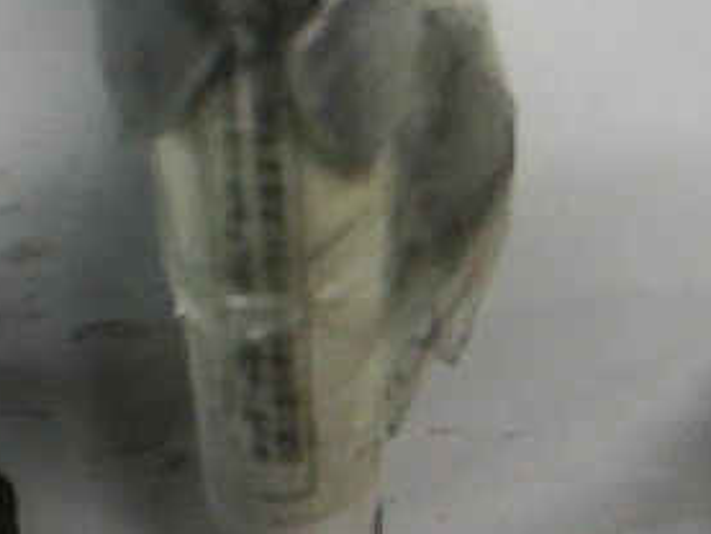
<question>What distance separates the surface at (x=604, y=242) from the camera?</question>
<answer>11.6 cm</answer>
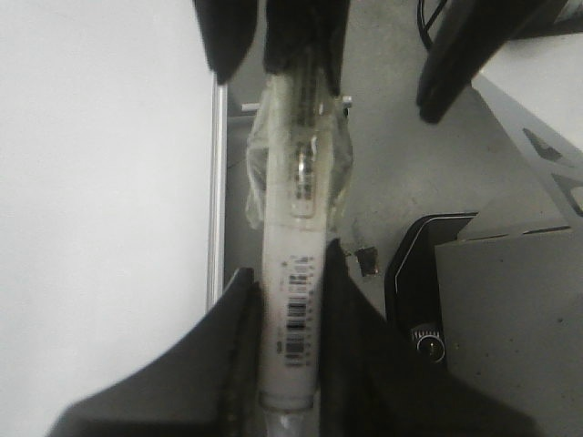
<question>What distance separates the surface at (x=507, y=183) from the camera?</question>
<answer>99.1 cm</answer>
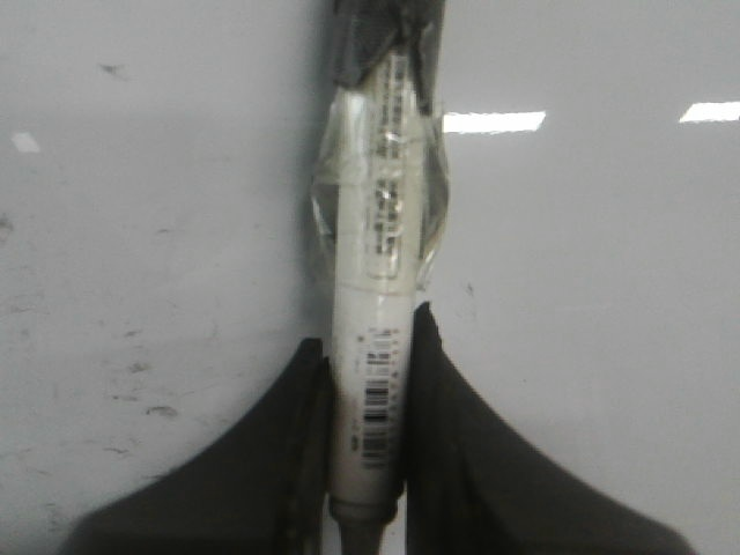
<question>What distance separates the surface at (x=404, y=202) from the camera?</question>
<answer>10.3 cm</answer>
